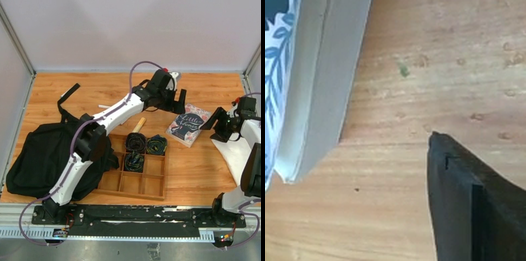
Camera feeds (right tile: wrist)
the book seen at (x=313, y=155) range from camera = 22.1cm
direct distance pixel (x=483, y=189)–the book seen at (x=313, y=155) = 12.5cm
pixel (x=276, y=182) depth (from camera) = 28.1cm
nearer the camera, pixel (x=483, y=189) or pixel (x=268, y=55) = pixel (x=483, y=189)
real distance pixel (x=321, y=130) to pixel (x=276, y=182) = 7.6cm
